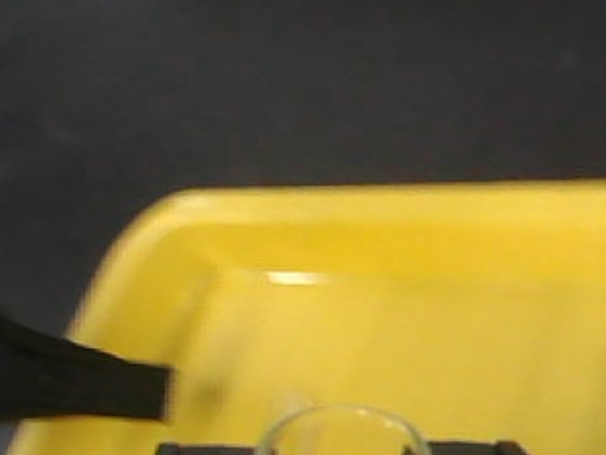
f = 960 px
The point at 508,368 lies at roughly 32 centimetres from the camera.
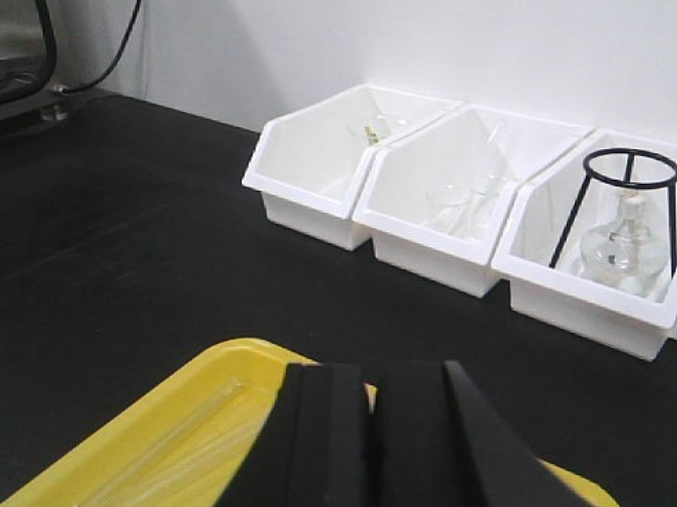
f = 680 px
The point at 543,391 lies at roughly 54 centimetres from the camera.
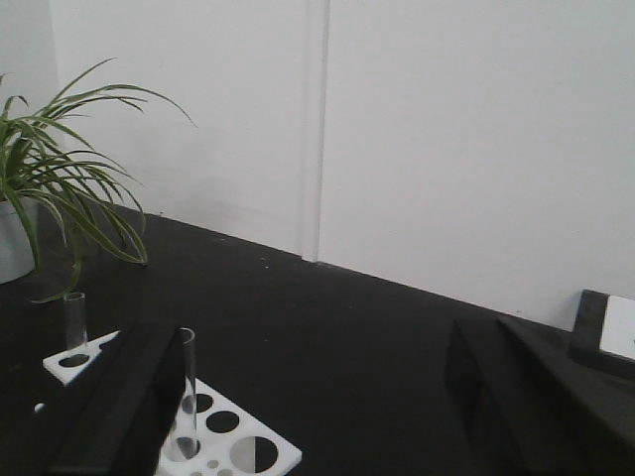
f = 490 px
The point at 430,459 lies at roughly 45 centimetres from the camera.
